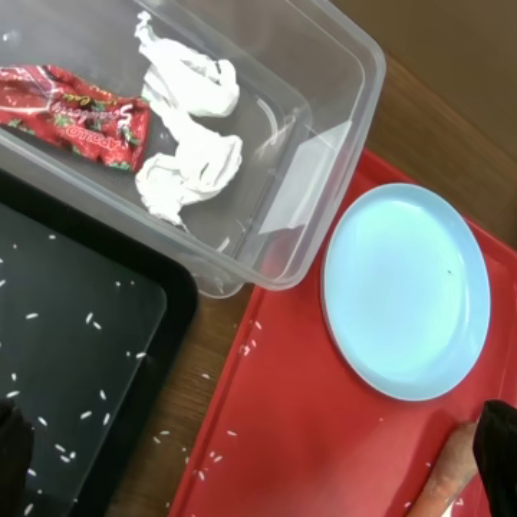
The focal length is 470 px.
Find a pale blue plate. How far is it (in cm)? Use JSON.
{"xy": [404, 267], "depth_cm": 41.8}
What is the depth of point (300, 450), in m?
0.35
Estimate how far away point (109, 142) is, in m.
0.32
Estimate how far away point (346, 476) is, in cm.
36.9
